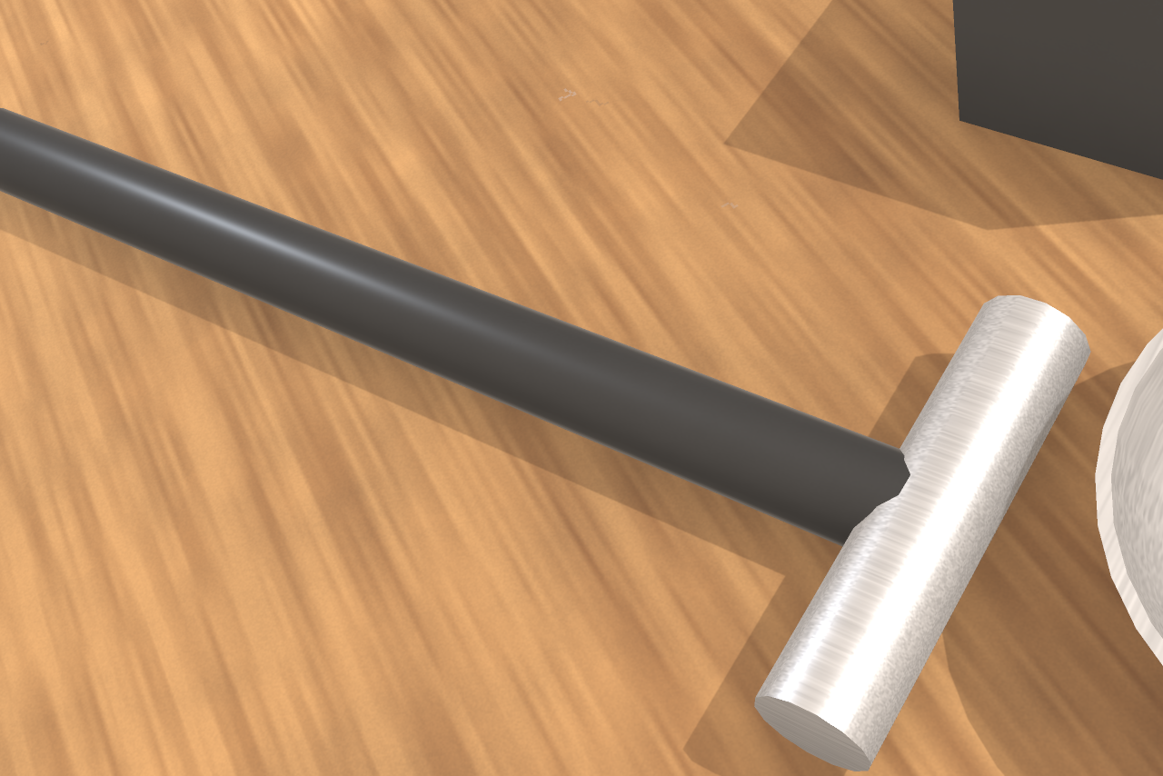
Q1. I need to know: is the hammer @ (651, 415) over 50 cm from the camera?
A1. no

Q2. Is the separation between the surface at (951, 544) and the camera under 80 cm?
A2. yes

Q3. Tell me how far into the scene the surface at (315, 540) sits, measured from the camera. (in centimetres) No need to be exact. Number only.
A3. 38

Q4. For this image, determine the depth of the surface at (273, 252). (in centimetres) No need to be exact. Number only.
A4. 41

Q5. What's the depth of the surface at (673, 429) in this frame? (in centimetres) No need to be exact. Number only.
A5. 35

